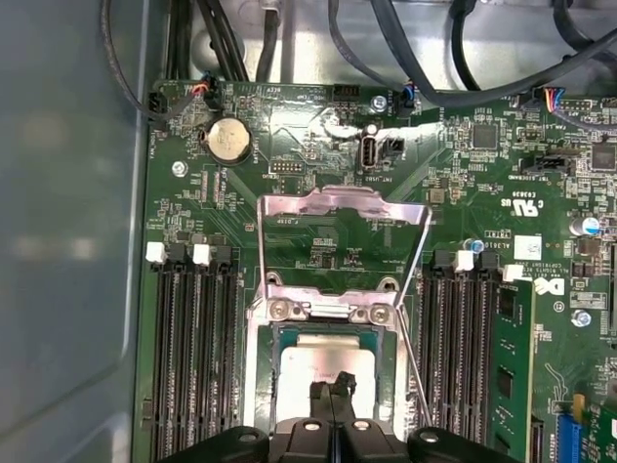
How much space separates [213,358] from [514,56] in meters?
0.22

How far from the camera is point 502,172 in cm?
18.7

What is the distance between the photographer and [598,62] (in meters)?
0.20

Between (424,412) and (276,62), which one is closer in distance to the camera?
(424,412)

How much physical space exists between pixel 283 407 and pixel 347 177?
0.364 ft

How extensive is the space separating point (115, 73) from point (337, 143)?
0.324 feet

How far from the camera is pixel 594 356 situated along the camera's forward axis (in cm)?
18.3

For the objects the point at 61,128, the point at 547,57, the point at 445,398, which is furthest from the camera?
the point at 547,57

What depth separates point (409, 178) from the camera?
0.614 feet

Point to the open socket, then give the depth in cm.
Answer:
(258,379), 18.1 cm

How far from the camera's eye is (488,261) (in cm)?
16.7

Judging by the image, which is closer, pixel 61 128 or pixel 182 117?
pixel 61 128

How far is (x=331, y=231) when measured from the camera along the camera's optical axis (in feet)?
0.61

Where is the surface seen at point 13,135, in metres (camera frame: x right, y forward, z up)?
(-0.080, 0.103, 0.026)

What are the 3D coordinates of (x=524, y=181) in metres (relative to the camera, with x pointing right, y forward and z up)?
(0.105, 0.187, 0.024)

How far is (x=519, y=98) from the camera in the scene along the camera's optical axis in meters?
0.19

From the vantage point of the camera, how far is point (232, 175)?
187mm

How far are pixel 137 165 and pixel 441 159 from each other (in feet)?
0.48
